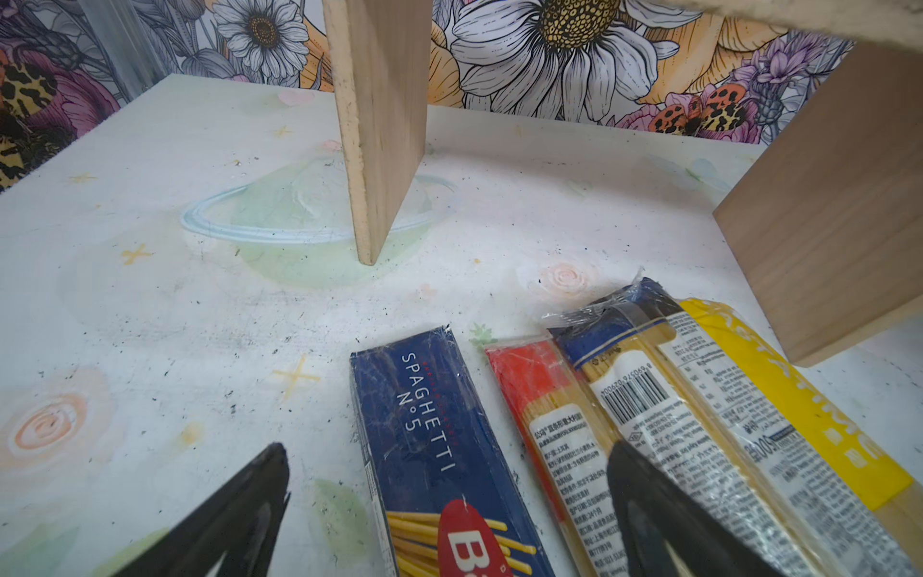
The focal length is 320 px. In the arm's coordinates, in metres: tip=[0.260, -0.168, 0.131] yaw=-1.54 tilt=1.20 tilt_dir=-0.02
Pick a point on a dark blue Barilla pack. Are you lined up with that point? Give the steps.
Dark blue Barilla pack: at (456, 525)
Spot straight below the gripper: (426, 515)
Gap right in the picture ≈ 0.015 m
Gap up in the picture ≈ -0.004 m
Picture right, in the arm's axes = (cos(yaw), sin(yaw)) = (cos(-1.54), sin(-1.54)) = (0.031, -1.000)
Picture up, in the arm's axes = (-sin(yaw), cos(yaw)) = (1.000, 0.031)
Move = gap right * picture right + gap up * picture up = 0.015 * (0.031, -1.000) + (-0.004) * (1.000, 0.031) = (-0.004, -0.015) m
Target = tip + move = (0.260, -0.168) + (-0.004, -0.015) = (0.256, -0.183) m
Distance to move = sqrt((-0.004)^2 + (-0.015)^2) = 0.016 m
Lined up (within 0.02 m)? 0.016 < 0.02, so yes
